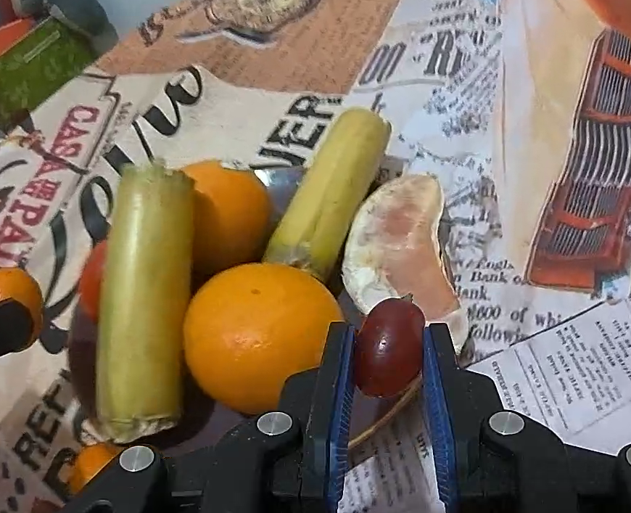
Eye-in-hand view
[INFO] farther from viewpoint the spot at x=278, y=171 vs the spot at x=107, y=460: the spot at x=278, y=171
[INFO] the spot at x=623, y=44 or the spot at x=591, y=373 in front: the spot at x=591, y=373
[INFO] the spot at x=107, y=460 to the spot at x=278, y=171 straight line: 18.9 cm
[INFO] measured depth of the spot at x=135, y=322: 15.9 cm
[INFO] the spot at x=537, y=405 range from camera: 15.5 cm
